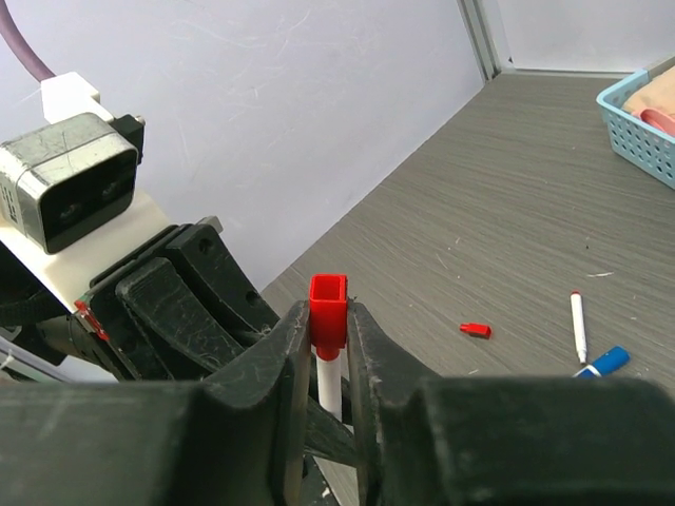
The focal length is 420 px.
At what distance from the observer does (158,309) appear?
0.538 ft

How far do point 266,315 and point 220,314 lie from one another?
0.020 m

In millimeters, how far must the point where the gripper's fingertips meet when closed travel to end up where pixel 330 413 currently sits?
53

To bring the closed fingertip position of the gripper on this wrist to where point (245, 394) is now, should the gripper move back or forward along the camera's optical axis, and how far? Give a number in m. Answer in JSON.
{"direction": "back", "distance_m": 0.081}

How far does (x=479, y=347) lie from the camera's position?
0.467 meters

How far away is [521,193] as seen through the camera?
1.915 ft

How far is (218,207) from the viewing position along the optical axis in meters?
0.727

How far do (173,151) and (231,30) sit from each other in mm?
206

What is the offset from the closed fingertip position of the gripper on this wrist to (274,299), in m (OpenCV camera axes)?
(-0.098, 0.056, 0.575)

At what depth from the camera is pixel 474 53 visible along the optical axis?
0.837 m

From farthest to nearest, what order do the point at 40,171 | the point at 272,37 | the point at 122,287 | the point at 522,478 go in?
the point at 272,37 > the point at 122,287 > the point at 40,171 > the point at 522,478

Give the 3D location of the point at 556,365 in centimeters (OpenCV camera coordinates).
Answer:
(22.5, 10.8, 41.1)

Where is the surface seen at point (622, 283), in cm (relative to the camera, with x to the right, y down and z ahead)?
(30.5, 2.6, 42.9)

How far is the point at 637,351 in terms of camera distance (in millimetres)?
382

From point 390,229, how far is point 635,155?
0.338 meters

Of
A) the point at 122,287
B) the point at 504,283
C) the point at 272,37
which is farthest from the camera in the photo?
the point at 272,37

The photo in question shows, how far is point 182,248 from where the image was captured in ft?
0.585

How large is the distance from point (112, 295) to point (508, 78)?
2.764 feet

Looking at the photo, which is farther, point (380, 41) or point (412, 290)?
point (380, 41)

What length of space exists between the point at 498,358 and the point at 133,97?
0.607 meters

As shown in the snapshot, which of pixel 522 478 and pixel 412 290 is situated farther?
pixel 412 290

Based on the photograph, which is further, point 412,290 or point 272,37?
point 272,37

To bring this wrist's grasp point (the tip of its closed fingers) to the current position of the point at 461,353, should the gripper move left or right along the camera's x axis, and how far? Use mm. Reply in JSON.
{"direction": "right", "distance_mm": 151}

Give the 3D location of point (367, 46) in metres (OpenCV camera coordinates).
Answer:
(0.063, -0.375, 0.732)

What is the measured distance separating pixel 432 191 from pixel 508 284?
0.242m

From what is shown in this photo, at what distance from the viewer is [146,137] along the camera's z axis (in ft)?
2.075

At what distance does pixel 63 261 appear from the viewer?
16.4 centimetres
